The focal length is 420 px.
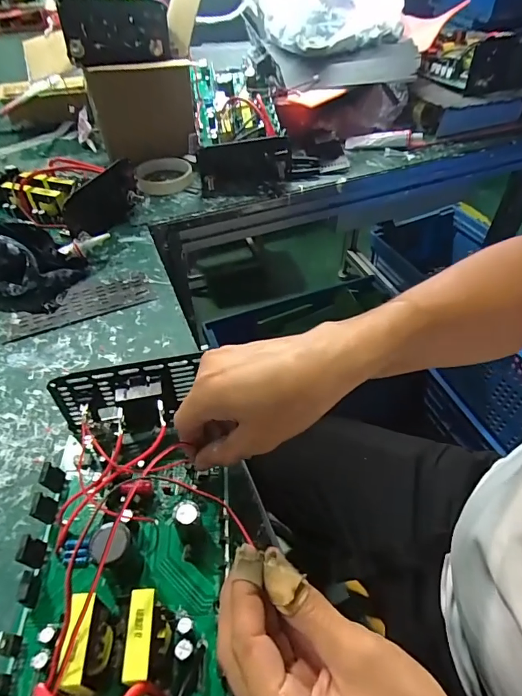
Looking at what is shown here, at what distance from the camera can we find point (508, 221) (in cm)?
88.9

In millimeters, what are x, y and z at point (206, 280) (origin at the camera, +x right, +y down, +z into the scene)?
(-207, -256, 1612)

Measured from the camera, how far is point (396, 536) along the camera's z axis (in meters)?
0.502

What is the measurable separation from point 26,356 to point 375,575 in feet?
1.449

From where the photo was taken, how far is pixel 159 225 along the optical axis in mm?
562

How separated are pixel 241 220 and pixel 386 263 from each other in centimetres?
87.5

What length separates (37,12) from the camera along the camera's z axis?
125.2 cm

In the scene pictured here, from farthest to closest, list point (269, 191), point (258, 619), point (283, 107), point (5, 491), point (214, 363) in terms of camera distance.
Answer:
1. point (283, 107)
2. point (269, 191)
3. point (5, 491)
4. point (214, 363)
5. point (258, 619)

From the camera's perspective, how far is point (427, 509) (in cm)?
49.3

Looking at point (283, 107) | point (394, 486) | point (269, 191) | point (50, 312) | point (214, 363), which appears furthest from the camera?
point (283, 107)

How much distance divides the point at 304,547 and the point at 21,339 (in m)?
0.403

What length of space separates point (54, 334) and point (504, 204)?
86.9cm

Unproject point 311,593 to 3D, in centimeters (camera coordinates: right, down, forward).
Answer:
(2.6, 12.6, 21.7)

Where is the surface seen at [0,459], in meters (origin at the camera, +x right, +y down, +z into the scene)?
(-0.204, 0.087, 0.330)

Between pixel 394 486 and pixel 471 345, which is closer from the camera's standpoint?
pixel 471 345

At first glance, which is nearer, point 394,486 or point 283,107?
point 394,486

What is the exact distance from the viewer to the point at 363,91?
672mm

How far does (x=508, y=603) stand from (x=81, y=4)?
29.48 inches

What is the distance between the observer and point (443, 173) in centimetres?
69.7

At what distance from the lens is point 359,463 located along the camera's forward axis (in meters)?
0.533

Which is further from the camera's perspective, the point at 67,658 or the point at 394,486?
the point at 394,486

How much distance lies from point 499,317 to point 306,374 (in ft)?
0.534

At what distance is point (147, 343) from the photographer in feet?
1.364
